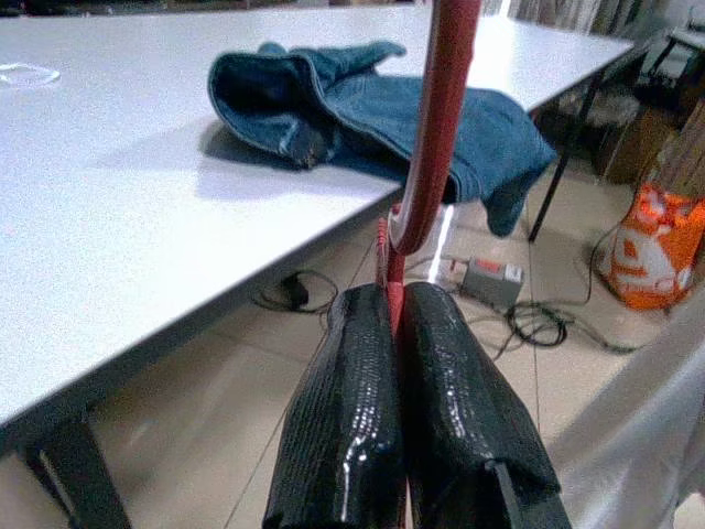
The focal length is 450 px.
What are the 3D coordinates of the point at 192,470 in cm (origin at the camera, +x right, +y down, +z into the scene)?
(-29.6, 36.7, 80.1)

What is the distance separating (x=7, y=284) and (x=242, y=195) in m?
0.144

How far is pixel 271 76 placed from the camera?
32.3 cm

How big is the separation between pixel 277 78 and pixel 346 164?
0.082 m

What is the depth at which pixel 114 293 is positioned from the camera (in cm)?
22.9

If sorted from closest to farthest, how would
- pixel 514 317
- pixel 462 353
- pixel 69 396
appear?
pixel 462 353 → pixel 69 396 → pixel 514 317

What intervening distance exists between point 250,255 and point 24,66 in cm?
40.3

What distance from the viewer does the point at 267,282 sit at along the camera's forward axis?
25.9 centimetres

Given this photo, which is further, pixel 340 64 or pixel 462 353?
pixel 340 64

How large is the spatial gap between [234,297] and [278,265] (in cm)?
3.5

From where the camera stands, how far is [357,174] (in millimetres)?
351

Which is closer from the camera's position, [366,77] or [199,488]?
[366,77]

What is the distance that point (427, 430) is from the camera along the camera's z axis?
0.060 metres

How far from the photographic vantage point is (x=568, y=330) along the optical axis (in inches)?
46.77

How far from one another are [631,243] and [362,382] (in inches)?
54.12

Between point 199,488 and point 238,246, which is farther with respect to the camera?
point 199,488

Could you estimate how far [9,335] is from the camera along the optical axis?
0.202 m

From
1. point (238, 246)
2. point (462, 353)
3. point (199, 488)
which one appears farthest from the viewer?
point (199, 488)

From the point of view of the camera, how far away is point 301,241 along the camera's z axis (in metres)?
0.279

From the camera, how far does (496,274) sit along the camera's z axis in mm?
1180

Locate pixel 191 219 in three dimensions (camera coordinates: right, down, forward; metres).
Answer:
(-0.106, -0.029, 0.287)

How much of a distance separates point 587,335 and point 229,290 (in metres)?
1.173

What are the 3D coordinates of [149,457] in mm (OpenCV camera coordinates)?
(-377, 349, 809)
